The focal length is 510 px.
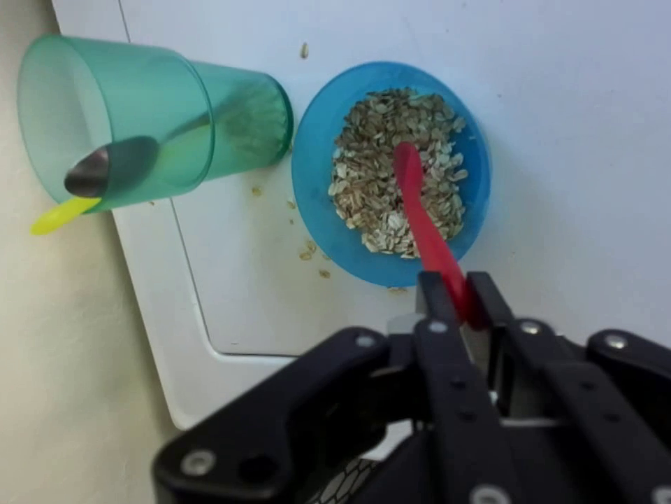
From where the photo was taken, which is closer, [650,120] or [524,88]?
[650,120]

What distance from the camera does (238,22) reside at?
361 mm

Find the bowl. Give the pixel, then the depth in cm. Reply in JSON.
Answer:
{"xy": [313, 164], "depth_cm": 31.4}

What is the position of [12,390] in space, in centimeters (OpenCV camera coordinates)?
(-29.5, 12.7, 48.2)

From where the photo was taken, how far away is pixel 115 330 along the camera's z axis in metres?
0.566

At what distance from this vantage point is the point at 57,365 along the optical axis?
51.5cm

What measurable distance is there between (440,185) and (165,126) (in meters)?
0.152

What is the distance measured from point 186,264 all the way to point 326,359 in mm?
372

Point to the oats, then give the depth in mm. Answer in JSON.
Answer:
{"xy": [372, 133], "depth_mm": 304}

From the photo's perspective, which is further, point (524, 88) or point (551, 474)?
point (524, 88)

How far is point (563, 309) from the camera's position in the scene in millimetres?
289

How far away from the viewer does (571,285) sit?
0.927ft

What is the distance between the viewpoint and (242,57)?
1.202ft

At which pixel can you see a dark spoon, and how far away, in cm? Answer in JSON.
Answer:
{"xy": [88, 174], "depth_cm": 24.7}

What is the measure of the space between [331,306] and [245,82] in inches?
6.52

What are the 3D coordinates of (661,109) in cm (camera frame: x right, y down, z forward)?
(15.7, -6.8, 24.0)

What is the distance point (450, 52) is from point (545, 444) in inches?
9.72

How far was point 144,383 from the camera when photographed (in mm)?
589

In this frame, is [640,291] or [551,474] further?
[640,291]

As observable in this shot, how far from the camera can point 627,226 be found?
26.0 centimetres

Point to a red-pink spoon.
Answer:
[425, 227]
